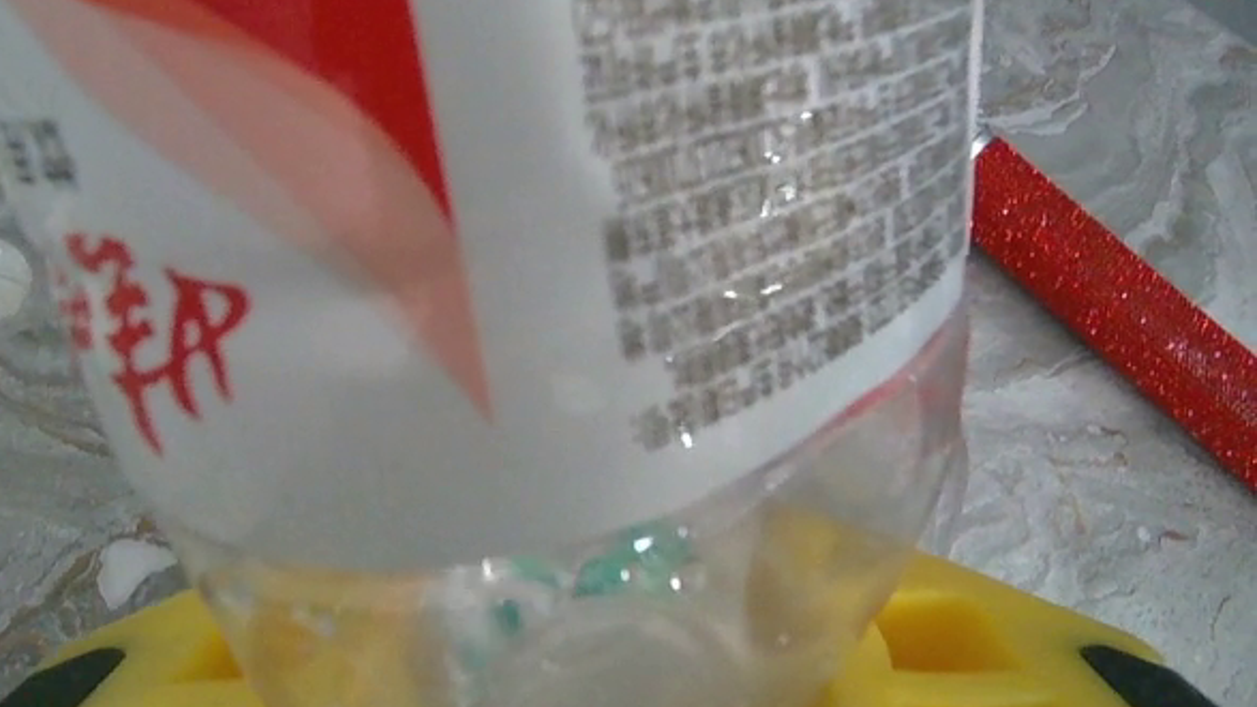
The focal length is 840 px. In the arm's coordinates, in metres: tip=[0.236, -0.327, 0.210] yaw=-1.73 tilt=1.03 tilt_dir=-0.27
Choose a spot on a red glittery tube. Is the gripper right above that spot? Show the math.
Red glittery tube: pixel (1101, 290)
Where the gripper would land: (479, 700)
Gap right in the picture ≈ 0.229 m
Gap up in the picture ≈ 0.142 m
Picture right, in the arm's axes = (cos(yaw), sin(yaw)) = (cos(-1.73), sin(-1.73)) = (-0.159, -0.987)
Picture up, in the arm's axes = (-sin(yaw), cos(yaw)) = (0.987, -0.159)
Move = gap right × picture right + gap up × picture up = 0.229 × (-0.159, -0.987) + 0.142 × (0.987, -0.159) = (0.104, -0.249) m
New position = tip + move = (0.236, -0.327) + (0.104, -0.249) = (0.340, -0.576) m
Length of the move = √(0.104² + (-0.249)²) = 0.270 m
Lined up (within 0.02 m)? 0.270 ≥ 0.02, so no
